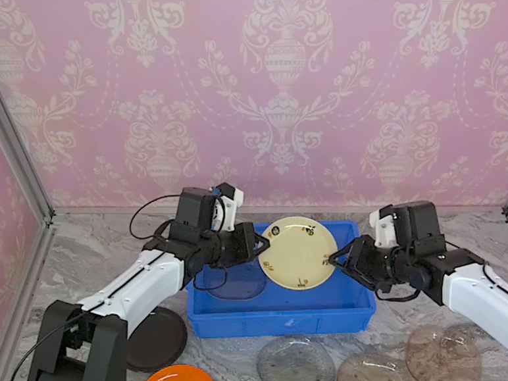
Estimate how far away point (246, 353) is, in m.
0.989
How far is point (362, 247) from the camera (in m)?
0.816
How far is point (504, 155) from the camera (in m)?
1.147
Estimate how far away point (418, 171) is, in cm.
118.3
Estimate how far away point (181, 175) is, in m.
1.192
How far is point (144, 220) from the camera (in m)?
1.221
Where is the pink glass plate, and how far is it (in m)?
(440, 360), 0.976 m
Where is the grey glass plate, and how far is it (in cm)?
(296, 370), 96.1 cm
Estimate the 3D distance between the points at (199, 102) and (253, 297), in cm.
43.0
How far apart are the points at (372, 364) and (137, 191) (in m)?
0.698
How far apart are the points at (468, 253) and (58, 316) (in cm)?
54.2
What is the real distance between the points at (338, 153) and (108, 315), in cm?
76.3
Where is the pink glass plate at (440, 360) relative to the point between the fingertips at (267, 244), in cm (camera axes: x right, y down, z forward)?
34.6, 23.0, 3.4
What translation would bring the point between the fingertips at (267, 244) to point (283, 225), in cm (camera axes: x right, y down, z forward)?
3.1, -3.7, 0.8
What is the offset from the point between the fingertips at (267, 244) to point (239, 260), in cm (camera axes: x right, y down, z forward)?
-5.1, 3.1, -9.0
